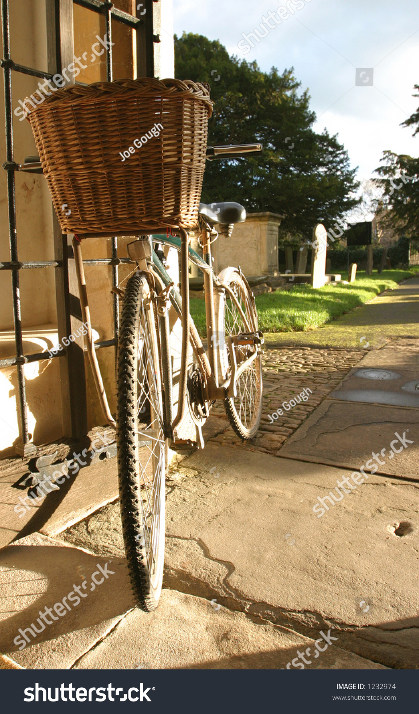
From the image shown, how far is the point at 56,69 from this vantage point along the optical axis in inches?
94.5

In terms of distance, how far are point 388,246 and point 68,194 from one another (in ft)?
140

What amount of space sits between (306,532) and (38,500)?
1.13 metres

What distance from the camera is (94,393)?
10.0ft

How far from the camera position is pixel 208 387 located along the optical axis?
2537 mm

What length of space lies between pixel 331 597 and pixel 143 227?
132 cm

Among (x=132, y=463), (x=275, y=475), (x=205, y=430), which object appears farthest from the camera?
(x=205, y=430)

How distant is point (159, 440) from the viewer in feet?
6.40

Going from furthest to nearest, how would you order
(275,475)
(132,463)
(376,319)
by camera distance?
(376,319), (275,475), (132,463)

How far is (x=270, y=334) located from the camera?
7.18m

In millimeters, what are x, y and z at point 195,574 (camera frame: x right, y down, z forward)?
(-48, 763, 1856)

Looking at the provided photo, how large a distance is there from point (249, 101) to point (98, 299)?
2845 cm

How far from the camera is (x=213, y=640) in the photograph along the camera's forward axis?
154 centimetres

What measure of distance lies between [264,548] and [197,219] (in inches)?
48.4

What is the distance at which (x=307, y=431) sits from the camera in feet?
10.9

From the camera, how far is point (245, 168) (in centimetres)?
2653

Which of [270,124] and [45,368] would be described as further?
[270,124]

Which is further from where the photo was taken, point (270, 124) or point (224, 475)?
point (270, 124)

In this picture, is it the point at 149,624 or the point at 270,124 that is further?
the point at 270,124

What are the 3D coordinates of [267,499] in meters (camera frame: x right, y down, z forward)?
(0.26, 0.64, 2.40)

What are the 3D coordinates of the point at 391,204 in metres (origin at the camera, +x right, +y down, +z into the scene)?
(11.91, -10.00, 34.66)

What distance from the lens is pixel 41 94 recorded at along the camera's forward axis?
5.47 ft

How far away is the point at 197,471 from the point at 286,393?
1.63 metres
